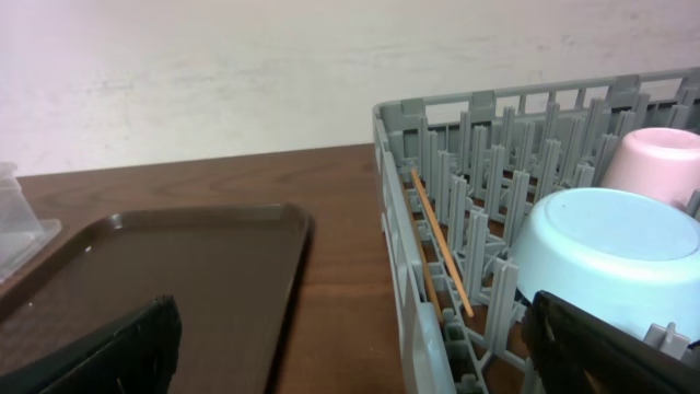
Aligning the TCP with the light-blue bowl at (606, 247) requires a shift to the right.
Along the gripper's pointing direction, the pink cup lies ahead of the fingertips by 18.6 cm.
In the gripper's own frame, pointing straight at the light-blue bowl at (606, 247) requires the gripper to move down.
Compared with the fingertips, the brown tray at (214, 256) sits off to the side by 14.9 cm left.
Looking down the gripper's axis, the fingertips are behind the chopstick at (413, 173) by 37.2 cm.
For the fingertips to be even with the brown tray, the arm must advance 25.8 cm.
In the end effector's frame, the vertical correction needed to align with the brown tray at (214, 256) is 15.5 cm down.
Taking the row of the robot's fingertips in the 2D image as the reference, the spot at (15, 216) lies above it.
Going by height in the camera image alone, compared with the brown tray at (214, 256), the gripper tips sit lower.
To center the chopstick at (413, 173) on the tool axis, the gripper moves 8.7 cm right and 9.9 cm down.
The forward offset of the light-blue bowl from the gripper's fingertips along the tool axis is 10.4 cm.
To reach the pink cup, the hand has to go right.
